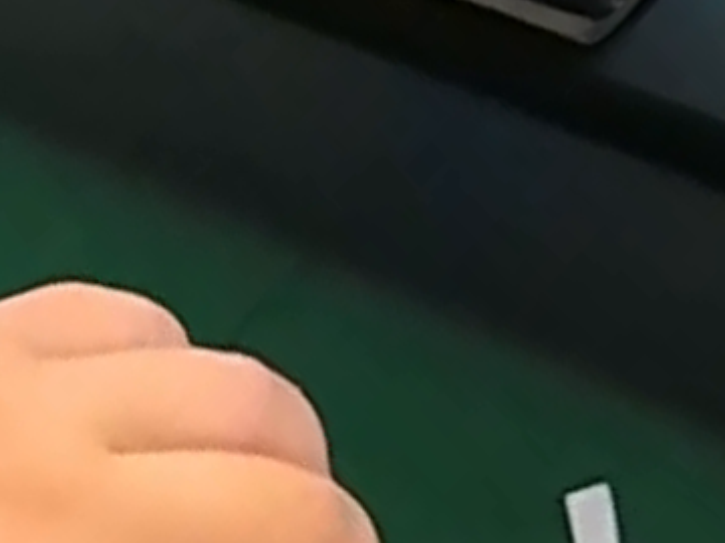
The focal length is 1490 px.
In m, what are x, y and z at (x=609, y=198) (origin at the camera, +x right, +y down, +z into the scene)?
(0.109, -0.033, 0.679)

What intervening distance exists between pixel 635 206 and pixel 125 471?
1.644ft

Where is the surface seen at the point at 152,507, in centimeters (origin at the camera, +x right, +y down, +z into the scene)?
(-2.9, 3.2, 20.2)

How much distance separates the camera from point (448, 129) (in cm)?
68.0

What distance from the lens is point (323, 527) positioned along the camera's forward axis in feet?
0.71

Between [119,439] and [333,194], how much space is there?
18.09 inches

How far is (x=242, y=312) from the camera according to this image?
0.59m

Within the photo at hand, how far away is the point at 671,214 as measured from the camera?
676 millimetres

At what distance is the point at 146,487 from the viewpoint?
20.3cm

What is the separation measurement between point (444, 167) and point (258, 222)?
0.09m

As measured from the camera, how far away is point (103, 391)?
8.37 inches

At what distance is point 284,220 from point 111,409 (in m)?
0.44

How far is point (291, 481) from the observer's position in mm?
213

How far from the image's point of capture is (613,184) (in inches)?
26.81

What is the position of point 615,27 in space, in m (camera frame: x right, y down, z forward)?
(0.137, -0.134, 0.824)

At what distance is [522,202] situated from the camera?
67.1 cm
